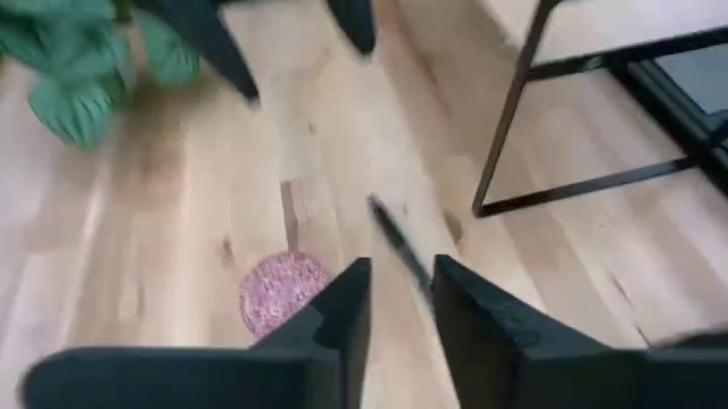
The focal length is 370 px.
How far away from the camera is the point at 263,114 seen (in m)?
0.389

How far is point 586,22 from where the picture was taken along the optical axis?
19.5 cm

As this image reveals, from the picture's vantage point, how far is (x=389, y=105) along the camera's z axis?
15.05 inches

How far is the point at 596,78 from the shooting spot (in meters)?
0.383

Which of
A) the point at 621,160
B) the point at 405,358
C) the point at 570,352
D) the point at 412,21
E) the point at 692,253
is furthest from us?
the point at 412,21

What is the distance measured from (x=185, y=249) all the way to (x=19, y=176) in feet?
0.696

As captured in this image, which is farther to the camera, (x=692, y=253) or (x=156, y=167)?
(x=156, y=167)

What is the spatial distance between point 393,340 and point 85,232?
285 millimetres

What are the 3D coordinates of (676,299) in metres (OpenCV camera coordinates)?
(0.221, 0.066, 0.260)

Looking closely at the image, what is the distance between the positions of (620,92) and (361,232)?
0.304 meters

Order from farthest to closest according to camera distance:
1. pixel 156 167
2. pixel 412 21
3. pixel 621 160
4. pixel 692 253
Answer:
pixel 412 21 > pixel 156 167 > pixel 621 160 > pixel 692 253

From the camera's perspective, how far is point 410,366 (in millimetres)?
249

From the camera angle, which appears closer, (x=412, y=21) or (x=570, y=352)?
(x=570, y=352)

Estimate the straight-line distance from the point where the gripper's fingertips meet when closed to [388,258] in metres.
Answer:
0.184

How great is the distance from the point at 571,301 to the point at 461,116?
19.7cm

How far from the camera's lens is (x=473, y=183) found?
32.3cm

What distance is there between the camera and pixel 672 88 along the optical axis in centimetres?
34.4

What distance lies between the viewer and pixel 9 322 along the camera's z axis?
284 mm

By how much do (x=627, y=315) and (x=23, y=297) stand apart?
462 mm

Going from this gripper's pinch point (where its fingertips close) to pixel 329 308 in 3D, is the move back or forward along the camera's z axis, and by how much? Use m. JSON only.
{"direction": "back", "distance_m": 0.038}

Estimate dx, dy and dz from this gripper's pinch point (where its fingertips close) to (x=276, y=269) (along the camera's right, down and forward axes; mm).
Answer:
(-71, 24, 138)

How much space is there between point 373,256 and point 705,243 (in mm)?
256

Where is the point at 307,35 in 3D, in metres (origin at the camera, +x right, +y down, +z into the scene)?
(-0.073, -0.214, 0.458)

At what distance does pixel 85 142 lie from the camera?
12.79 inches

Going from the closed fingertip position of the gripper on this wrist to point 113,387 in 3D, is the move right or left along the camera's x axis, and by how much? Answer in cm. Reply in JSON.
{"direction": "left", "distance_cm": 3.5}

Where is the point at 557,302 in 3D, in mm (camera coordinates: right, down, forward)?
(138, 69, 264)
